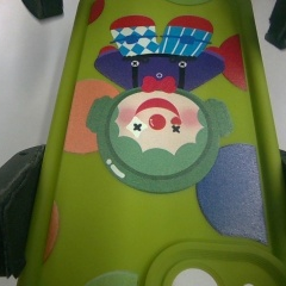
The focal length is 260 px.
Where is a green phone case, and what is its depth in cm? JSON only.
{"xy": [155, 233], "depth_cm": 7.0}
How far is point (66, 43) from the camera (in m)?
0.199
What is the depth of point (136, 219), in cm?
7.2
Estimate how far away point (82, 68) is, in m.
0.093
